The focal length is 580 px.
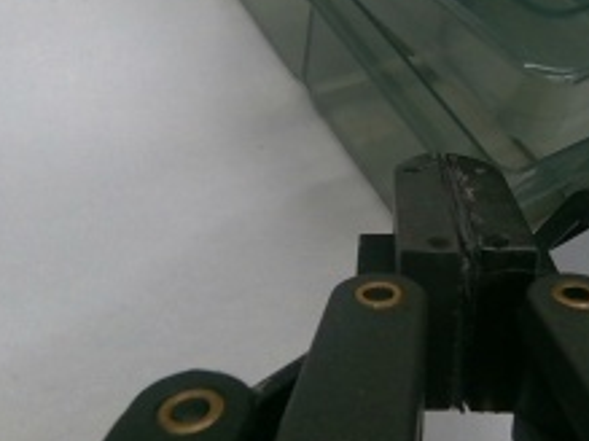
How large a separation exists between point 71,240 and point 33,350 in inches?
0.94

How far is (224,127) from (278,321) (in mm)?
53

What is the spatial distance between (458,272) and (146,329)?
70 mm

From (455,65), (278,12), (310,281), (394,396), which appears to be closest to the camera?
(394,396)

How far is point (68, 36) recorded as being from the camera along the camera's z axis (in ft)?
0.530

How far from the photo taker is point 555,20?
118 mm

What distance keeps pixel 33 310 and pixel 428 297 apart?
0.268ft

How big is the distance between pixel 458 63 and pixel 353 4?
25 mm

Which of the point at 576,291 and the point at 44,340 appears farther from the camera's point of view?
the point at 44,340

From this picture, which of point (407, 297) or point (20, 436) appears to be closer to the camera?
point (407, 297)

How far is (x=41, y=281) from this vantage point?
12.5cm

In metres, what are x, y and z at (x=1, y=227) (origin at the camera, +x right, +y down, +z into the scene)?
(-0.060, 0.001, 0.130)

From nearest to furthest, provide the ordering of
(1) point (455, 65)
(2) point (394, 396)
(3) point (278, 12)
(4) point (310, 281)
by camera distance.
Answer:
(2) point (394, 396) < (1) point (455, 65) < (4) point (310, 281) < (3) point (278, 12)

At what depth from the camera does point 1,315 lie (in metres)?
0.120

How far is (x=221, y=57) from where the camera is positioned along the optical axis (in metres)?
0.162

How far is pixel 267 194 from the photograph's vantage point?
14.0cm

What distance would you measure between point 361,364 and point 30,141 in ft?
0.363

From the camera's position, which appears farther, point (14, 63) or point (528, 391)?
point (14, 63)

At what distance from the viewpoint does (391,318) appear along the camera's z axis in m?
0.067

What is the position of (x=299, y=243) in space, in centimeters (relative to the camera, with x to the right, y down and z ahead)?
(0.2, 0.5, 13.3)

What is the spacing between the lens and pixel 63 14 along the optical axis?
6.53 inches

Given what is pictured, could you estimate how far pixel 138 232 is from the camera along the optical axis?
13.2 cm

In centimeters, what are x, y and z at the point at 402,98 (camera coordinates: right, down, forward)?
(2.0, -2.2, 10.4)
